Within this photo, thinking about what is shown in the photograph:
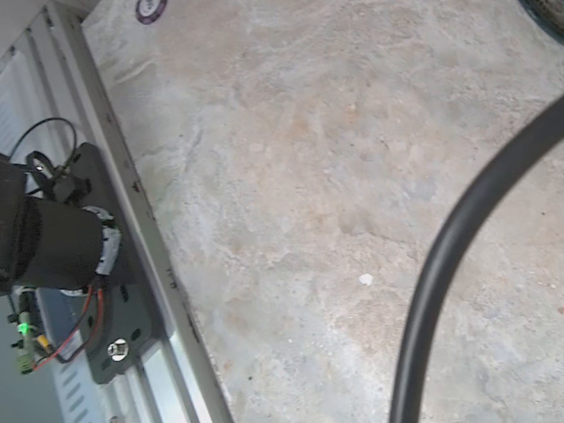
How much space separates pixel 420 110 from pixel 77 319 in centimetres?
32.9

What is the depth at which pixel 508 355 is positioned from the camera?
0.236 m

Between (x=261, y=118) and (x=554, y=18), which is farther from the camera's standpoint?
(x=261, y=118)

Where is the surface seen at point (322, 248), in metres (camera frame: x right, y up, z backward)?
(0.030, -0.024, -0.324)

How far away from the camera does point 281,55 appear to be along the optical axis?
0.387 metres

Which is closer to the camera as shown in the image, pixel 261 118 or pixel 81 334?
pixel 261 118

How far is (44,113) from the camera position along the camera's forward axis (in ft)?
1.862

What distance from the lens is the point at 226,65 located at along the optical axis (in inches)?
16.65

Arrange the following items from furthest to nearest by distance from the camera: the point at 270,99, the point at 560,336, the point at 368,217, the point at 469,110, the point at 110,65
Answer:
the point at 110,65 → the point at 270,99 → the point at 368,217 → the point at 469,110 → the point at 560,336

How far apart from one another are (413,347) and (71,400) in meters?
0.431

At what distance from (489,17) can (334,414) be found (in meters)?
0.257

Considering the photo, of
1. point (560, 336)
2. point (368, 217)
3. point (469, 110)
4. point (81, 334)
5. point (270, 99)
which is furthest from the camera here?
point (81, 334)

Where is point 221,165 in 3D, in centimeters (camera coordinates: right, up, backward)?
(-4.4, 3.4, -40.1)

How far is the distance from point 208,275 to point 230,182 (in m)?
0.069

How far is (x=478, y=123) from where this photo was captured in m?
0.272

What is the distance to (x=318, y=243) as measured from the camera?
32.7 centimetres

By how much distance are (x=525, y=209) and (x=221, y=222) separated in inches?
9.11

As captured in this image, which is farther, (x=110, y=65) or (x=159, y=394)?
(x=110, y=65)

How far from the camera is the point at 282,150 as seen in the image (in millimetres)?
365

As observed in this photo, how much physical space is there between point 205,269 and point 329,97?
156 millimetres

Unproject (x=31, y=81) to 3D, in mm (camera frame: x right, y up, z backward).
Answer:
(-267, 137, -600)

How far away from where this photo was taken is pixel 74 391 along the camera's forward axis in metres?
0.440

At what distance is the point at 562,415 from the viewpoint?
213 millimetres
